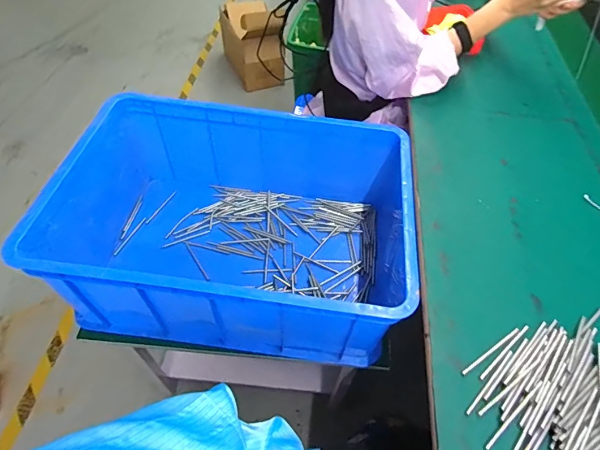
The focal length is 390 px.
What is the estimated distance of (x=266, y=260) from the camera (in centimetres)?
86.2

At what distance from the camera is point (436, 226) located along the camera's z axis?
622mm

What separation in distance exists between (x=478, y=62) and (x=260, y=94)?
4.526 ft

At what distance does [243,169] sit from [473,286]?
58.2cm

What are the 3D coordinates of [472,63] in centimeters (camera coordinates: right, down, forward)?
(40.6, -38.2, 89.5)

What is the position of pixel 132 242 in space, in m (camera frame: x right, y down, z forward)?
(-0.365, 0.038, 0.878)

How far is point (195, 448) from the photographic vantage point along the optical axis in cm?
30.2

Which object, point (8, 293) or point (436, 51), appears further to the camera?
point (8, 293)

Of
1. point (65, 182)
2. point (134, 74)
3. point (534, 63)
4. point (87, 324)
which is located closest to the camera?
point (65, 182)

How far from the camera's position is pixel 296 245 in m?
0.890

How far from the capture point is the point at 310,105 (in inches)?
46.65

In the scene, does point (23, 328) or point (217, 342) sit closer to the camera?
point (217, 342)

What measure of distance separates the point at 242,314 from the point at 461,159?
483mm

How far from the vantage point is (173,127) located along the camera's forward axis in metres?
0.853

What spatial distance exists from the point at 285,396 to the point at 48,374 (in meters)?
0.718

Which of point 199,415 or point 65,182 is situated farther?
point 65,182

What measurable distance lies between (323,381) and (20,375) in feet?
3.018

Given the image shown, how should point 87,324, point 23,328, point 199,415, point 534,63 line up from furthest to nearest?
point 23,328
point 534,63
point 87,324
point 199,415

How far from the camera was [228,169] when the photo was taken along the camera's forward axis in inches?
37.24

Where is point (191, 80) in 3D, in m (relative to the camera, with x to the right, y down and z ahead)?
(-0.569, -0.763, 2.073)

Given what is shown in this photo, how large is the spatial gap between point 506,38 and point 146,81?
6.165ft

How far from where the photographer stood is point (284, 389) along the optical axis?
1.148m

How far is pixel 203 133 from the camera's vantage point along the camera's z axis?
86.1 centimetres
